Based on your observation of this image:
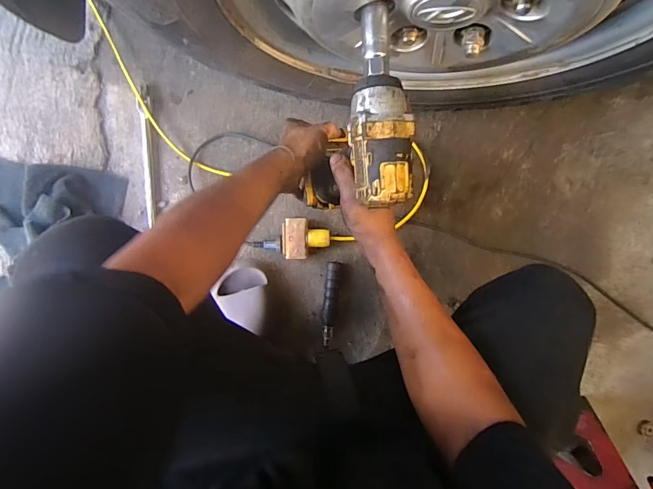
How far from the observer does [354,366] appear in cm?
43.6

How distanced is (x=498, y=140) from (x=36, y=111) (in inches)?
33.85

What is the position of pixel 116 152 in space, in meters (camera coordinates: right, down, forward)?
(-0.393, -0.172, 0.752)

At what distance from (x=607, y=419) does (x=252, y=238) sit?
842 millimetres

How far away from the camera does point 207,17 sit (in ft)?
1.330

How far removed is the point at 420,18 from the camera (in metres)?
0.395

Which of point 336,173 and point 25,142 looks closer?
point 336,173

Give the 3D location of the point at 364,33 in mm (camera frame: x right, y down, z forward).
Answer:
(38, -209, 395)

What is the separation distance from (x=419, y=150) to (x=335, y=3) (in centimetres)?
43.8

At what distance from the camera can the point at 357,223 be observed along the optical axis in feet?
1.453

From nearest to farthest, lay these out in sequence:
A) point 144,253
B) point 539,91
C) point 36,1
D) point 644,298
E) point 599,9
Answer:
point 144,253
point 599,9
point 36,1
point 539,91
point 644,298

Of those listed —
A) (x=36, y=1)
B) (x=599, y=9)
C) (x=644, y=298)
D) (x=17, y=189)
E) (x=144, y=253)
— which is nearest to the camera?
(x=144, y=253)

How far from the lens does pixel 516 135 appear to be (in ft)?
2.558

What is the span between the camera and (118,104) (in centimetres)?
75.1

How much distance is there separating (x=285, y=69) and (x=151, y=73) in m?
0.355

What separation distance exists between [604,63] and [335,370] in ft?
1.571

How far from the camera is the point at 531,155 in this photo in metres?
0.781

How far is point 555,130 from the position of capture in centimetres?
78.2

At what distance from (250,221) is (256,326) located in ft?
1.146

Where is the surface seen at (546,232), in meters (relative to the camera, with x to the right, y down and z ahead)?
(0.446, -0.023, 0.792)

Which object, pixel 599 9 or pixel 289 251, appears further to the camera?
pixel 289 251

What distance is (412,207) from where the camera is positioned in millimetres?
769

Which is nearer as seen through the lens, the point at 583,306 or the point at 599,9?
the point at 599,9
